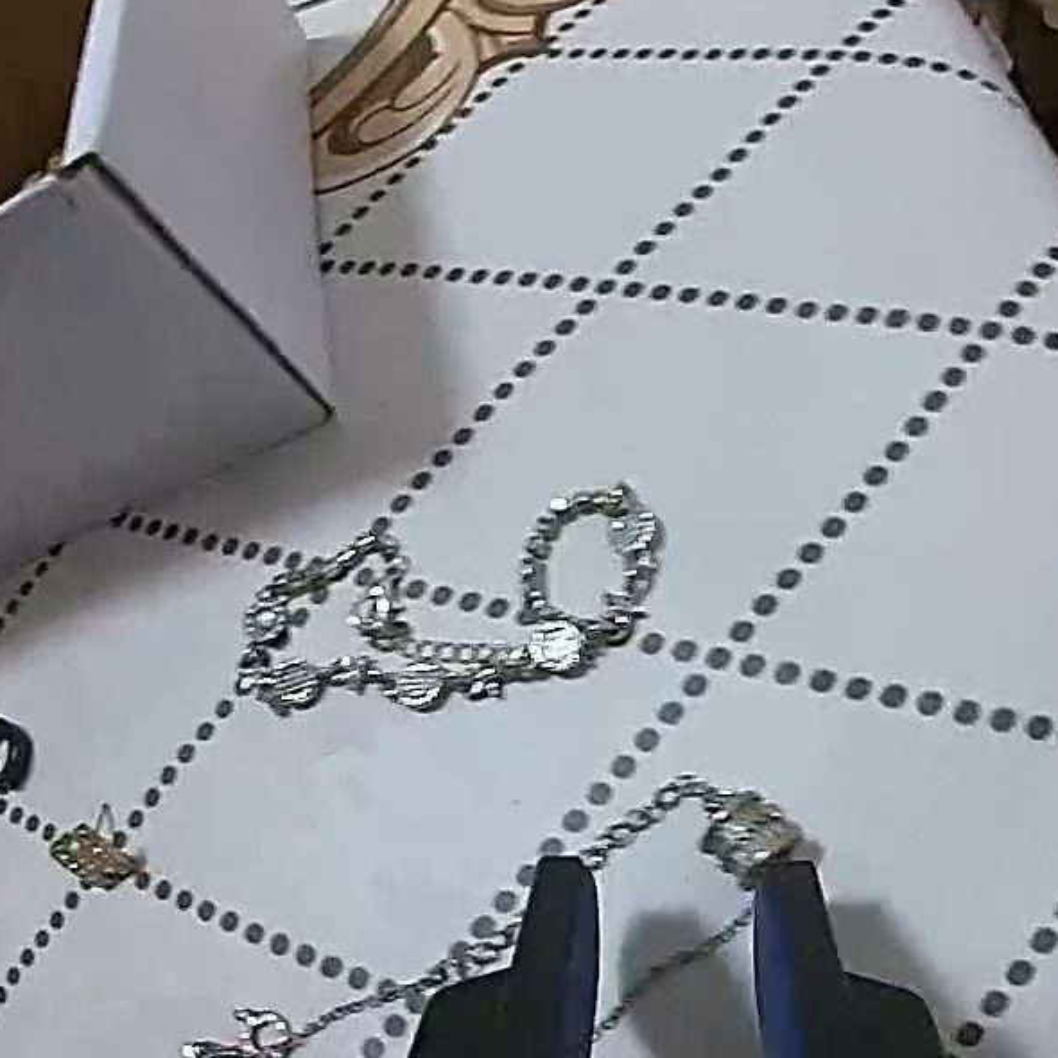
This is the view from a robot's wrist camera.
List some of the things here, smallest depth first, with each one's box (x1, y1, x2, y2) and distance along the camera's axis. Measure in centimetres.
1. silver chain necklace: [235, 484, 663, 715], 16.1 cm
2. small gold brooch: [45, 805, 149, 891], 16.3 cm

